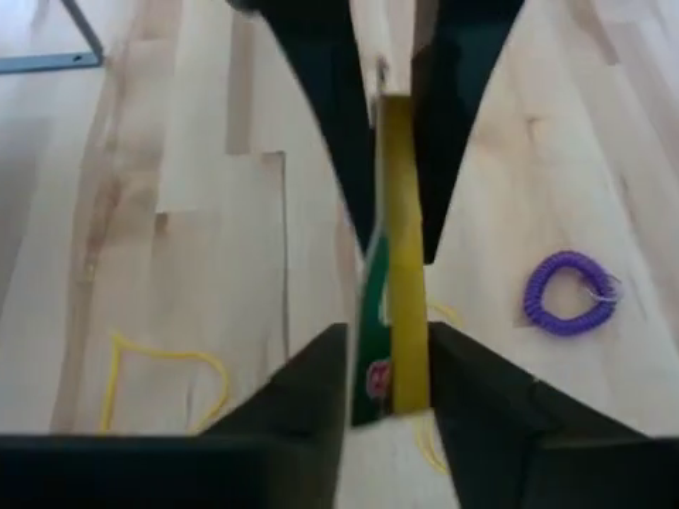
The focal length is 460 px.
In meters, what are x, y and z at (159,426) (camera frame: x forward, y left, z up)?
(0.247, 0.097, -0.093)

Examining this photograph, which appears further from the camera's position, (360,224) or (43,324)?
(43,324)

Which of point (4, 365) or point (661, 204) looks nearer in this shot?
point (4, 365)

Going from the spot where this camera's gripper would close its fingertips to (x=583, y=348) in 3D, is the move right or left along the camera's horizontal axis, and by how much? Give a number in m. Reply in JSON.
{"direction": "right", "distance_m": 0.126}

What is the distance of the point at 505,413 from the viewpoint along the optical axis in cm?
6.5

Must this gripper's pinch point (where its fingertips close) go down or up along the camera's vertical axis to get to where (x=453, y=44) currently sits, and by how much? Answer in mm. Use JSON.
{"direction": "up", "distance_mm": 63}

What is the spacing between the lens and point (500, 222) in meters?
0.294

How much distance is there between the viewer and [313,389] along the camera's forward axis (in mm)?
70

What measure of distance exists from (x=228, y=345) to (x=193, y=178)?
124mm

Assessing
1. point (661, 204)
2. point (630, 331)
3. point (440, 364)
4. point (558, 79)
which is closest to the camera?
point (440, 364)

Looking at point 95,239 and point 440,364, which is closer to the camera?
point 440,364

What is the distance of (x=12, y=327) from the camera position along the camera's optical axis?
0.907 ft

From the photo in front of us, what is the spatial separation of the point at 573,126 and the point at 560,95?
0.100 feet

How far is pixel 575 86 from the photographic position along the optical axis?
343 millimetres

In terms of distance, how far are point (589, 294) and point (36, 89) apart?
430 millimetres

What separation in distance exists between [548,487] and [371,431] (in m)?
0.198

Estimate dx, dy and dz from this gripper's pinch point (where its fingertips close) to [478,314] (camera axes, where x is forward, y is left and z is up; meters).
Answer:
(0.158, -0.070, -0.015)

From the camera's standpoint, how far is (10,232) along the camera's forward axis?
306 millimetres

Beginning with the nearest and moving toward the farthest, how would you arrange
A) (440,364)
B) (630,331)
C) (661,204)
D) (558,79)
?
1. (440,364)
2. (630,331)
3. (661,204)
4. (558,79)

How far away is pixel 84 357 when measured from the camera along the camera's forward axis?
0.874 ft

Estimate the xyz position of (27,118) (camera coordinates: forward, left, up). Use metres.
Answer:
(0.352, 0.238, 0.104)

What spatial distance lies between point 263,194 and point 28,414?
0.611 ft

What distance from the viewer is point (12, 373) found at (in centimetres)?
26.3

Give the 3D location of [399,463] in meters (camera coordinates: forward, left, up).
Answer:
(0.234, -0.031, -0.108)

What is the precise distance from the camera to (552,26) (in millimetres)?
375

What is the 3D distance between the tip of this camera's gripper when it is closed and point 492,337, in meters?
0.172

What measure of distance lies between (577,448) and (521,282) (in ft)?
0.790
